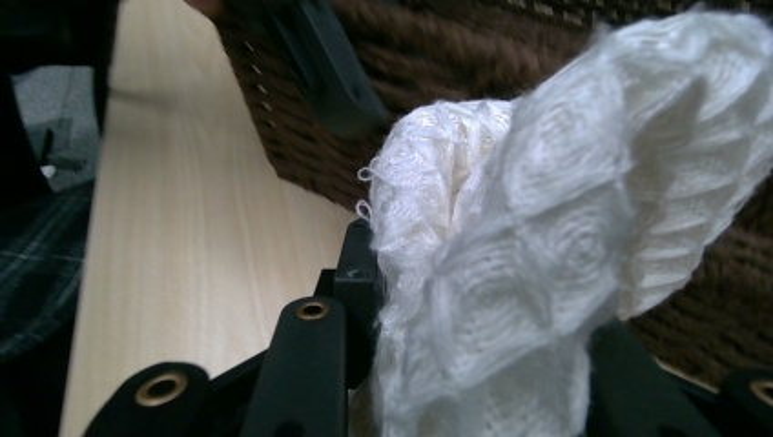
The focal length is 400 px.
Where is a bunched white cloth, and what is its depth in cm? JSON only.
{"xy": [547, 237], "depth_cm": 5.6}
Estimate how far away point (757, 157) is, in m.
0.061
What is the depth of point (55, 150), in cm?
109.3
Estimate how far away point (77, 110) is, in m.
1.186
